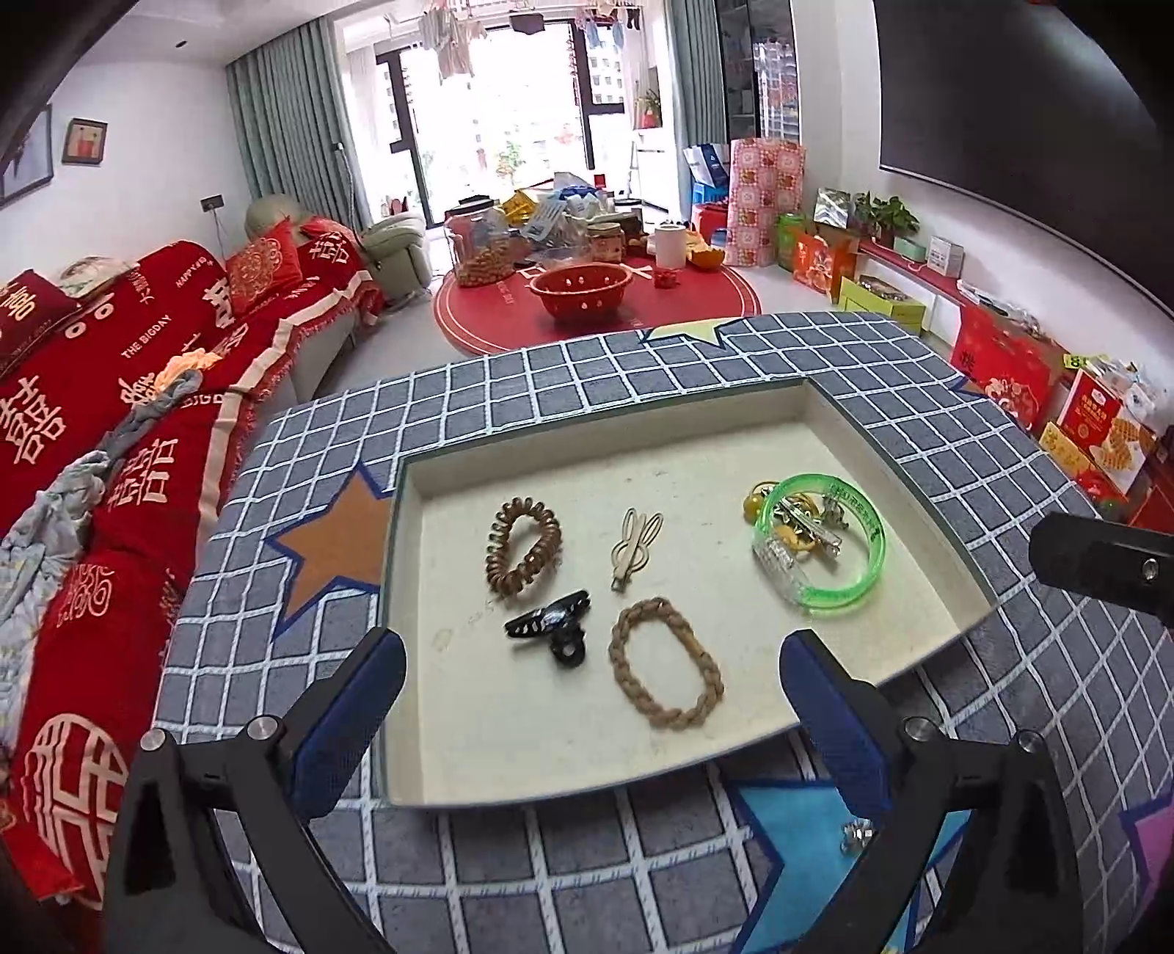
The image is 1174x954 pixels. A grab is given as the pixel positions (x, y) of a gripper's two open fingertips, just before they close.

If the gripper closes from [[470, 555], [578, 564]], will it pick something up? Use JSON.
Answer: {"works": true}

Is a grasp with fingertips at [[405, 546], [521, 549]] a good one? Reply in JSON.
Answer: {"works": false, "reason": "blocked"}

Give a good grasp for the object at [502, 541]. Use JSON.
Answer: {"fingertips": [[476, 549], [575, 558]]}

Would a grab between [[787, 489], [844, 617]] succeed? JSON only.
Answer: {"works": true}

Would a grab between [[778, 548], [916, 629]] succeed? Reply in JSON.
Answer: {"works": false, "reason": "finger_hits_object"}

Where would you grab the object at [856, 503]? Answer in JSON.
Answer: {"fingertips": [[746, 515], [889, 578]]}

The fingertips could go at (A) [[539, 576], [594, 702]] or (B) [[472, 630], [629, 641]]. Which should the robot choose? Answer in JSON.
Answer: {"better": "B", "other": "blocked"}

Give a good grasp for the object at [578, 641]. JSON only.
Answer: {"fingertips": [[476, 644], [628, 611]]}

